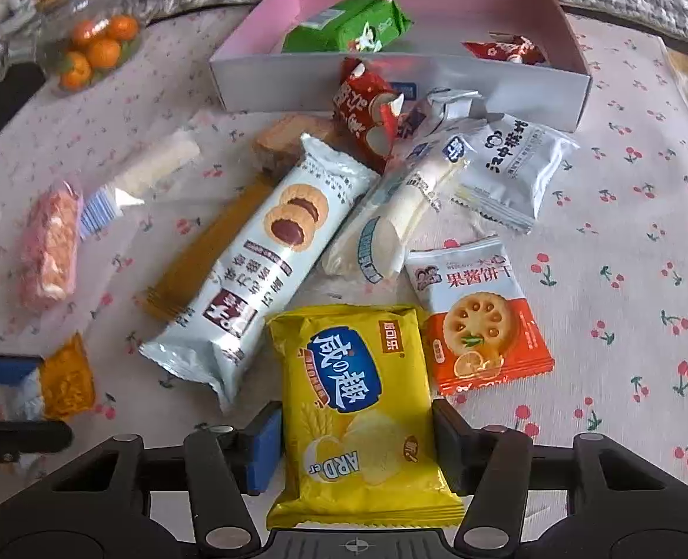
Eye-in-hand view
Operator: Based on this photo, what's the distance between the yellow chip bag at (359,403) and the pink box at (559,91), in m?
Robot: approx 0.222 metres
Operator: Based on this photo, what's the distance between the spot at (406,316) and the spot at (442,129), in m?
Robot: approx 0.122 metres
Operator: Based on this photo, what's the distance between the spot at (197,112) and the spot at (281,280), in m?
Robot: approx 0.205 metres
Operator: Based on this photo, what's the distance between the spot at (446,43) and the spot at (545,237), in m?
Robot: approx 0.213 metres
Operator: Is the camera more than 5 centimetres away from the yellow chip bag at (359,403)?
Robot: Yes.
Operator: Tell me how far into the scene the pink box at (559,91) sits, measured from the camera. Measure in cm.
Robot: Looks like 22.8 centimetres.
